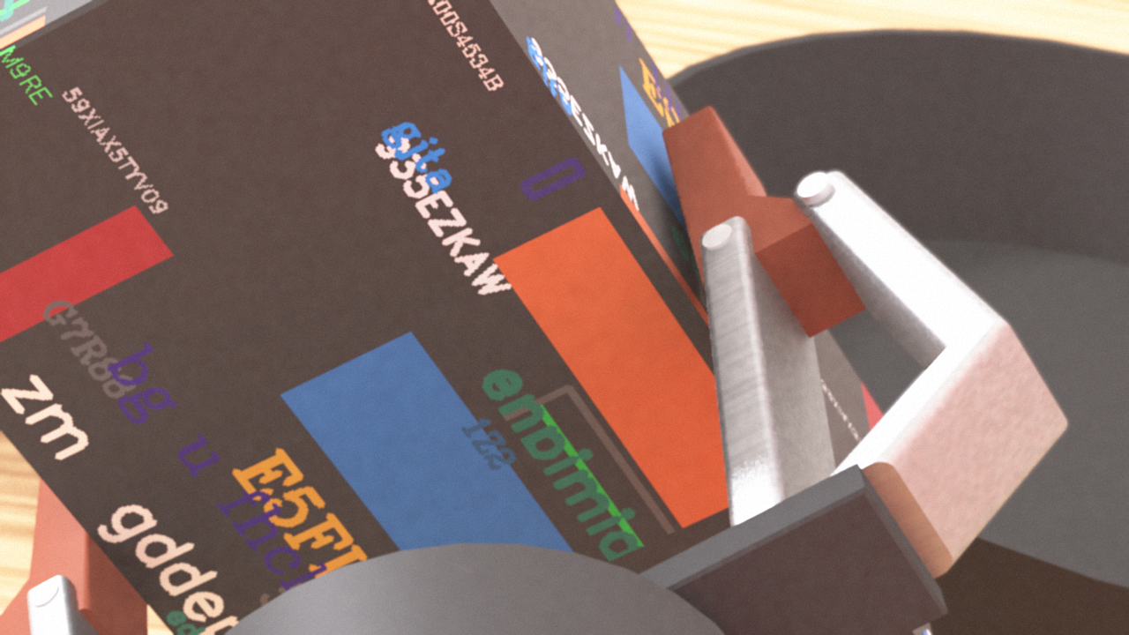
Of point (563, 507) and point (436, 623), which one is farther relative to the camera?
point (563, 507)

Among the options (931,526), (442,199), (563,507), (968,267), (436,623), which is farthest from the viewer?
(968,267)

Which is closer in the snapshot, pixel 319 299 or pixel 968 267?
pixel 319 299

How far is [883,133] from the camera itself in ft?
2.656

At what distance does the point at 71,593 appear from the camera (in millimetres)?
509

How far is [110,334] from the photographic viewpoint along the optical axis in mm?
500

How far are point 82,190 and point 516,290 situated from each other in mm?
63

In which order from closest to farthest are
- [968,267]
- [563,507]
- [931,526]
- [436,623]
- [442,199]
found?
[436,623], [931,526], [442,199], [563,507], [968,267]

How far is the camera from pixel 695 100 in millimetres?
770

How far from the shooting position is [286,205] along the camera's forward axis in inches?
19.25

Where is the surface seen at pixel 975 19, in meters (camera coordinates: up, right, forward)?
(0.080, 0.110, 0.945)

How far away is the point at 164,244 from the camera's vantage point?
0.492 metres

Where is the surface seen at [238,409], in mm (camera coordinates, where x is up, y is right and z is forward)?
(-13, -47, 509)

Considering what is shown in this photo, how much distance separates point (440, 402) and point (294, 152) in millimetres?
48

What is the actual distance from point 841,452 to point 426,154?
3.95 inches

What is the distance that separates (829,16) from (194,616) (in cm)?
43.4

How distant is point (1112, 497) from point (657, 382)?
9.48 inches

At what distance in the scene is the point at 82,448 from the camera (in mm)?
512

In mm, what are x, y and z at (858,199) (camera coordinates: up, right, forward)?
(16, 40, 479)

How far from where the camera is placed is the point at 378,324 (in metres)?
0.502

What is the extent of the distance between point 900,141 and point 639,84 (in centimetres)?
28.6

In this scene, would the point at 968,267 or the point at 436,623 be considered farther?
the point at 968,267

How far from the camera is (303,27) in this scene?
472 millimetres
